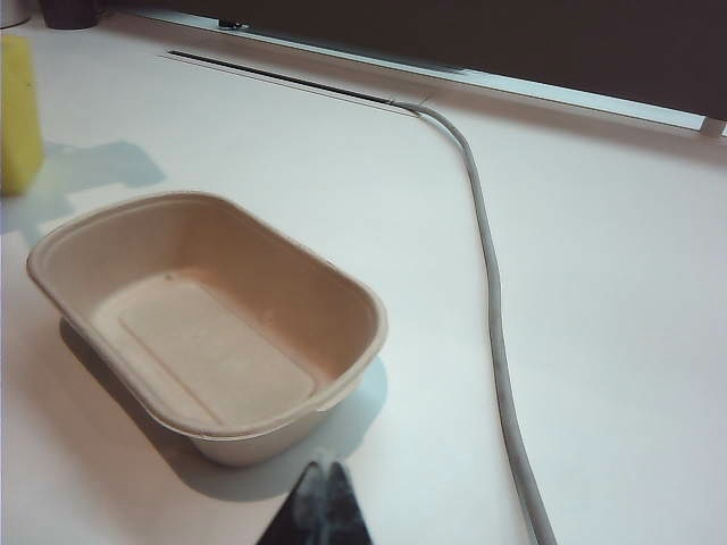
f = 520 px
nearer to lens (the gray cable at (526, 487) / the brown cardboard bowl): The gray cable.
